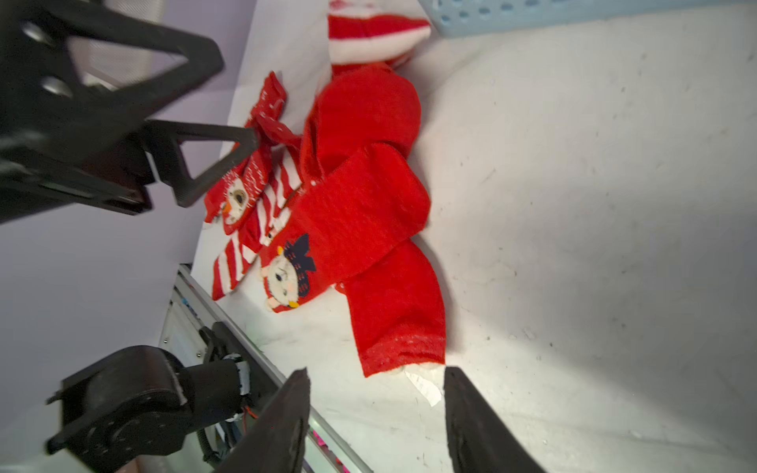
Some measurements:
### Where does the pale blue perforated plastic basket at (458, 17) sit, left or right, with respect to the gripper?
right

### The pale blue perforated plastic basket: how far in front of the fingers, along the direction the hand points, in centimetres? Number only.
17.8

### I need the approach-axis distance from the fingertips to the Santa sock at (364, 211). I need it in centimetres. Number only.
14.0

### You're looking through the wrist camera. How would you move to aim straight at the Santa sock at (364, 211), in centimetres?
left by 1.0 / up by 0.4

